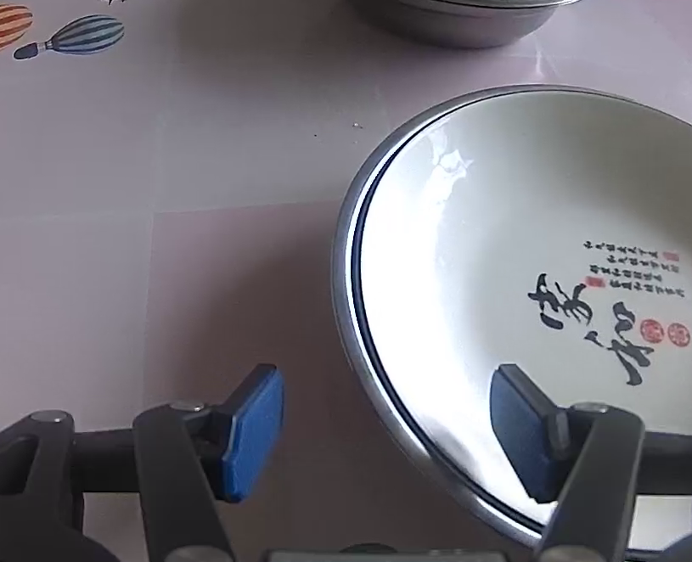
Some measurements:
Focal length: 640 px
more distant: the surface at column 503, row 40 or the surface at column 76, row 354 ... The surface at column 503, row 40.
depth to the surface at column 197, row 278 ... 222 mm.
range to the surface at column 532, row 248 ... 224 mm.
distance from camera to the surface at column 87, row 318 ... 208 mm.
